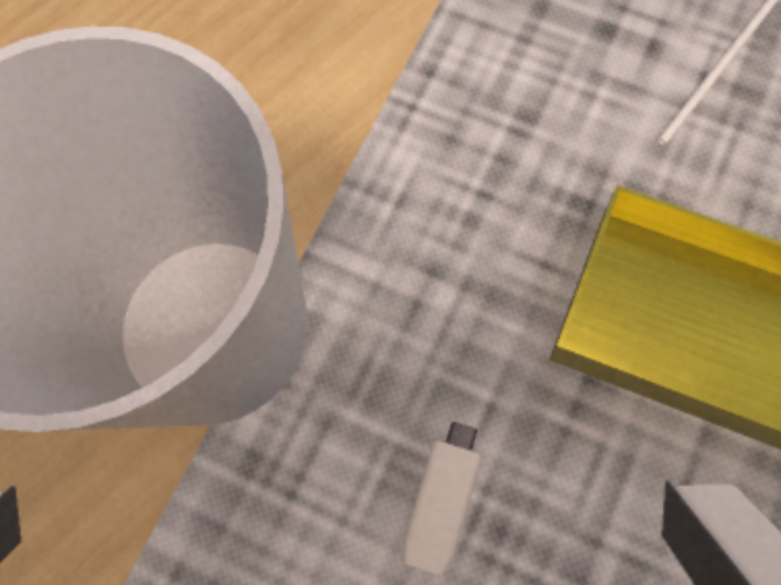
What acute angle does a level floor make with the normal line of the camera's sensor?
72°.
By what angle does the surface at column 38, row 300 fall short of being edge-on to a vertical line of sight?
8°.
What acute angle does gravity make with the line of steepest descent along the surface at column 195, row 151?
8°.
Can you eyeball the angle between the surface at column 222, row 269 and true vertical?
90°.
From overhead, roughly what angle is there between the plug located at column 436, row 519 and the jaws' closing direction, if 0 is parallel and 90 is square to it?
72°.
